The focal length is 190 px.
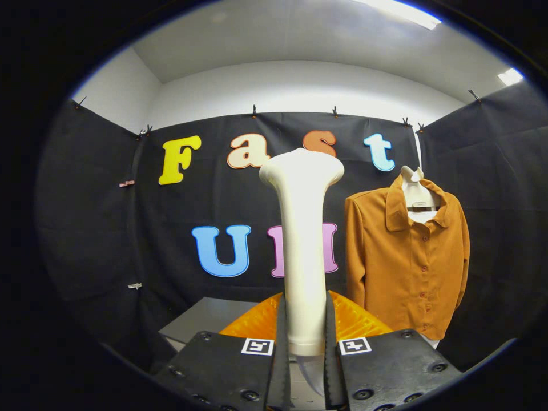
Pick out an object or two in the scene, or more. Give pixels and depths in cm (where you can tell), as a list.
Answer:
- orange-brown buttoned shirt (406, 257): 35.6 cm
- white hanger (415, 188)
- cream-white garment steamer (302, 240): 12.7 cm

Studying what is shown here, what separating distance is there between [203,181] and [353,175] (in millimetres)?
819

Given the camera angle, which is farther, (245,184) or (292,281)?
(245,184)

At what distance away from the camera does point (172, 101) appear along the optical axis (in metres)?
1.093

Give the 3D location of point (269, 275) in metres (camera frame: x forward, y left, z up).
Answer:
(0.897, 0.036, -0.407)

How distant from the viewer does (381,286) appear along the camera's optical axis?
349 mm

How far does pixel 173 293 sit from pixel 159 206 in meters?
0.575

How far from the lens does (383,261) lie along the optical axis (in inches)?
14.41

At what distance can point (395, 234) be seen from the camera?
0.377 metres

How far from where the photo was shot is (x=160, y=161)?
96.8cm

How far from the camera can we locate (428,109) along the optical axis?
103.1 centimetres

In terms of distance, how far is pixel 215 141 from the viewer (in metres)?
0.983

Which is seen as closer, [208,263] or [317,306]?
[317,306]

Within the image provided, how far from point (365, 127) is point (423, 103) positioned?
3.049 ft

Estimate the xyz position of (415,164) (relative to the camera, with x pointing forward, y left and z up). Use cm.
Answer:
(97.3, -93.5, 33.8)

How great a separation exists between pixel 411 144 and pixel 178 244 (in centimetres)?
165.1

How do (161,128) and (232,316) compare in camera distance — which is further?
(161,128)

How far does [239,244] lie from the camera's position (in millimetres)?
918
